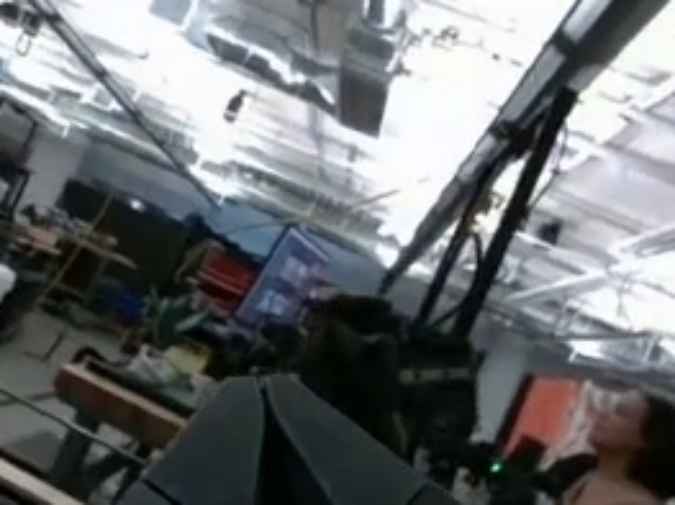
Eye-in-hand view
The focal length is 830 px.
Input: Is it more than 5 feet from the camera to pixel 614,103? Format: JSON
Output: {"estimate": true}
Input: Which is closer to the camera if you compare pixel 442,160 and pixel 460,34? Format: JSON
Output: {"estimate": "pixel 460,34"}
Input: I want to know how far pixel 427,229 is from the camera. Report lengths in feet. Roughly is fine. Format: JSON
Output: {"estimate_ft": 16}
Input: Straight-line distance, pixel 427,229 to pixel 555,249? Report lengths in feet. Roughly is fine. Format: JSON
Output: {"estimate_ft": 3}
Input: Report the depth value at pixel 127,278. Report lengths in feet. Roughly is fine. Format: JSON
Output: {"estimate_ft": 17}
